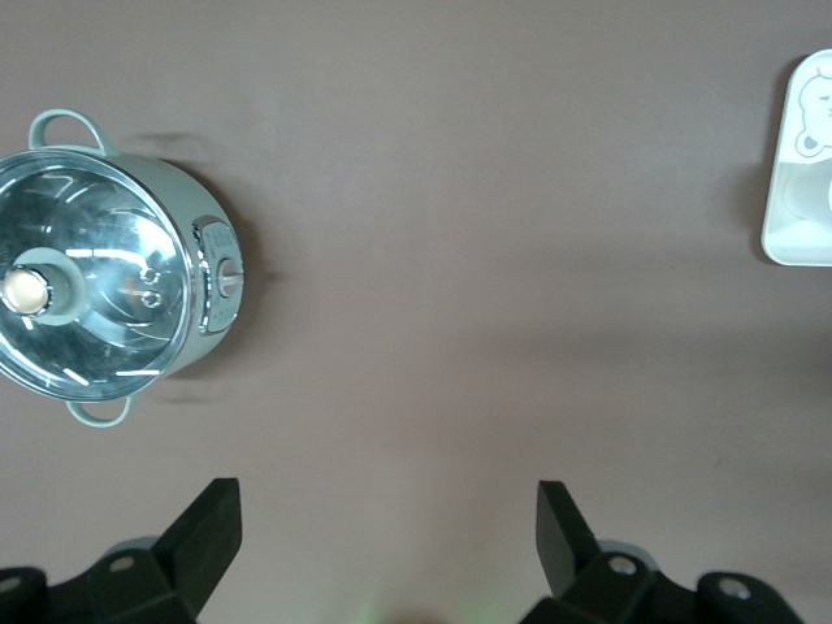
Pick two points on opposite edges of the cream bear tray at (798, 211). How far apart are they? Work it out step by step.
Physical span ≈ 20.4 cm
Opposite edges: (796, 69), (796, 264)
Span in pixels = 264 - 69 = 195 px
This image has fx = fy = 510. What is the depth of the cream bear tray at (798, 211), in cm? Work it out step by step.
Distance = focal length · physical span / span in pixels = 510 · 20.4 / 195 = 53.4 cm
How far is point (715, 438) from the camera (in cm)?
61.7
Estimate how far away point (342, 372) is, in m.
0.624
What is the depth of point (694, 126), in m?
0.542
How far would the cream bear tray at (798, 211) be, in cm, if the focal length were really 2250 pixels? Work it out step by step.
Distance = focal length · physical span / span in pixels = 2250 · 20.4 / 195 = 235.4 cm
